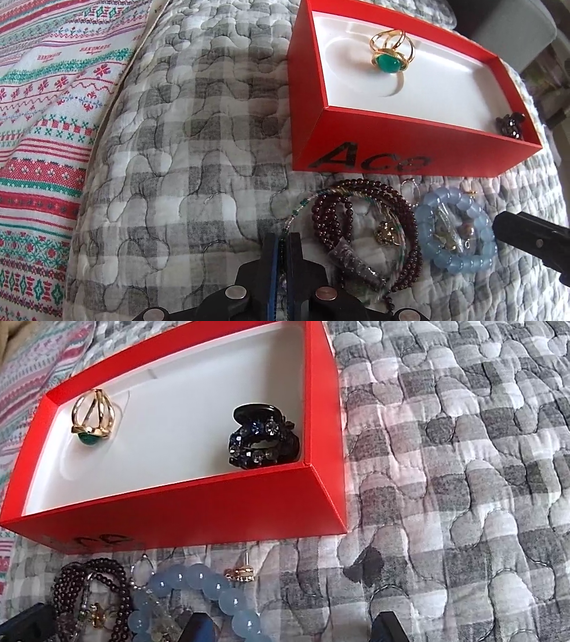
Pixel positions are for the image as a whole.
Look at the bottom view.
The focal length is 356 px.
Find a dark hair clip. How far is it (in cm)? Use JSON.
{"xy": [262, 443], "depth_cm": 11.3}
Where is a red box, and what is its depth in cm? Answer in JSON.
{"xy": [168, 516], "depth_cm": 13.1}
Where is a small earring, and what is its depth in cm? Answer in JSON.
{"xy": [241, 574], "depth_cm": 15.3}
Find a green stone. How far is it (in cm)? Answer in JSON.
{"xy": [90, 439], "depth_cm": 16.4}
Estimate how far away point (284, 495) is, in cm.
11.3
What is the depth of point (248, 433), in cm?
11.4
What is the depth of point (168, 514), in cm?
13.0
